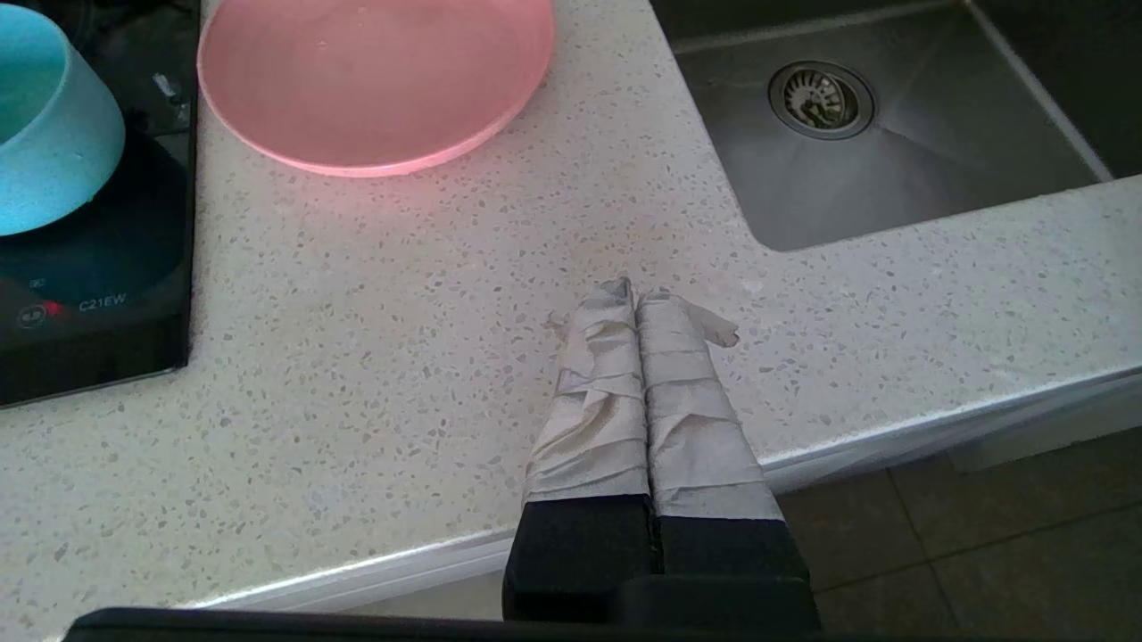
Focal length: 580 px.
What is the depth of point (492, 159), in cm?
32.9
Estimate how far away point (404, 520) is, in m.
0.247
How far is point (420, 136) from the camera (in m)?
0.322
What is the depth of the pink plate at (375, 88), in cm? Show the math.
True size ≈ 17.7 cm
Edges: (202, 88), (535, 88)
Apparent size = 535 − 202 = 333 px
Distance from the camera = focal length × true size / apparent size = 580 × 17.7 / 333 = 30.8 cm
